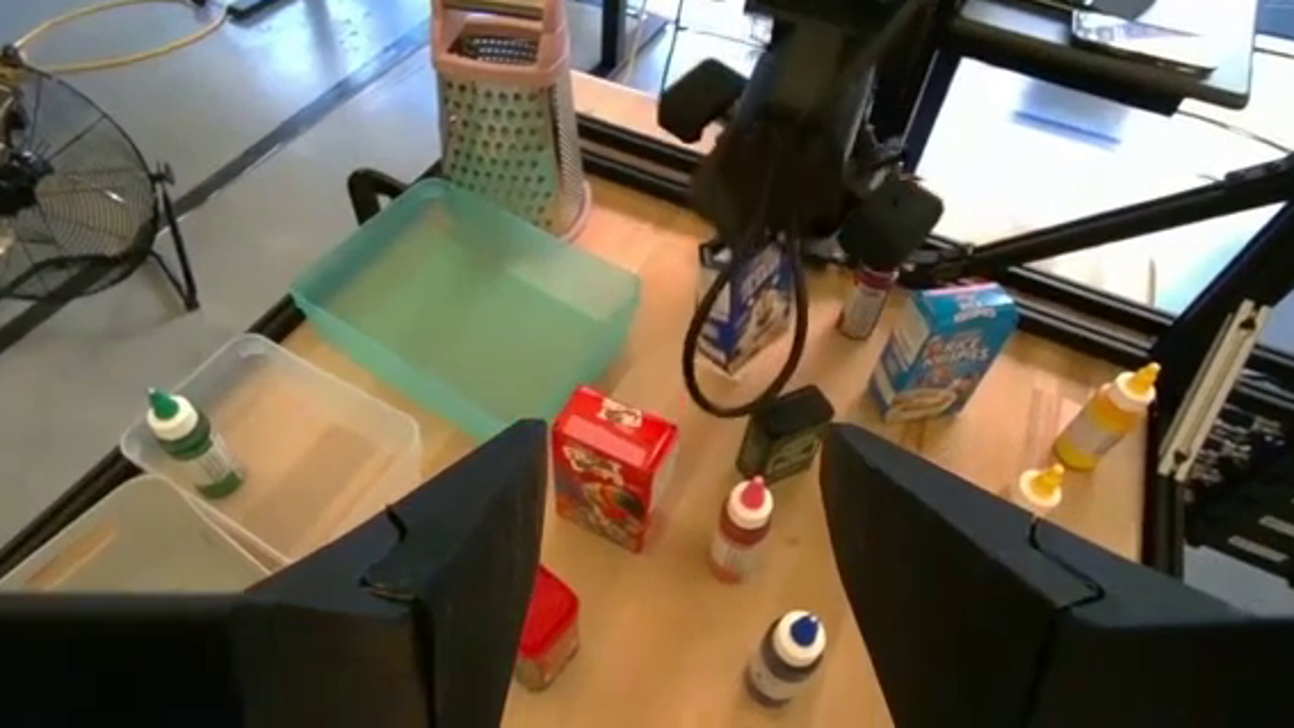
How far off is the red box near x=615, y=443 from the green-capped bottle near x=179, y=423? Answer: Approx. 11.7 in.
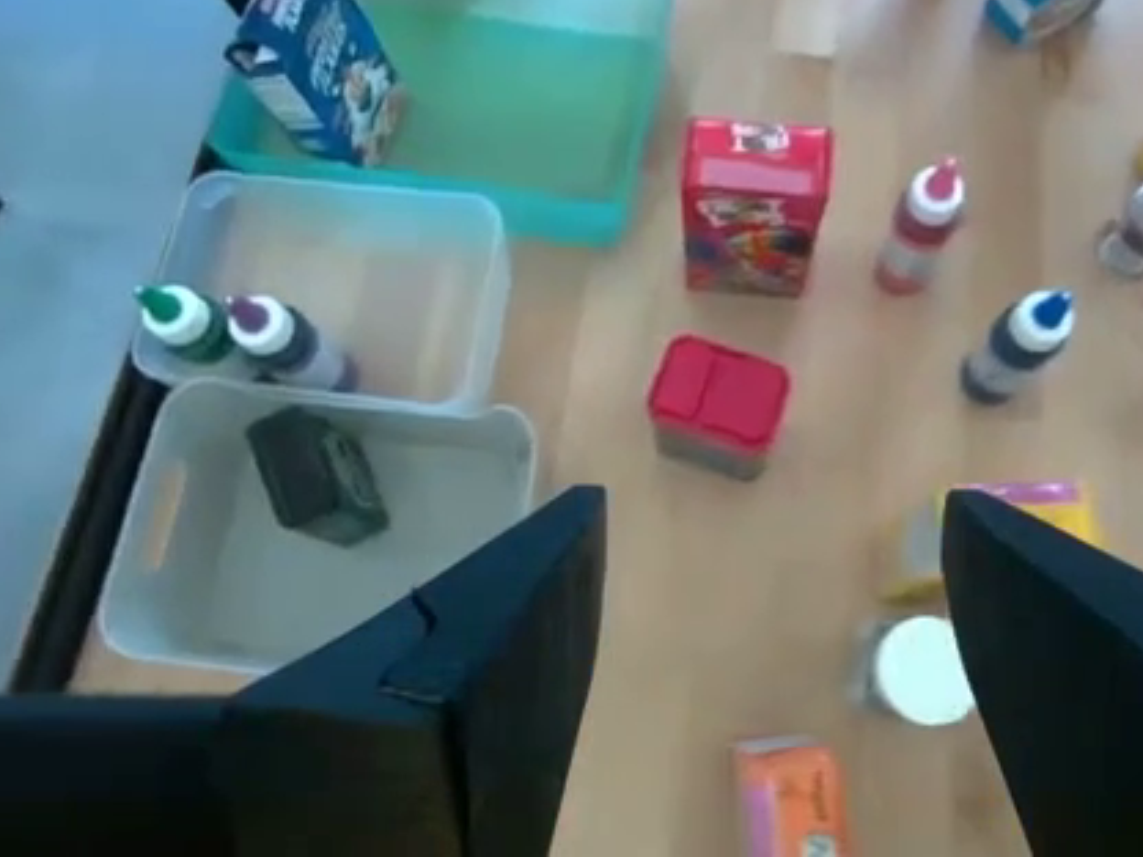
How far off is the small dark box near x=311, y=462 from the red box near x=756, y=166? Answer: Approx. 10.4 in.
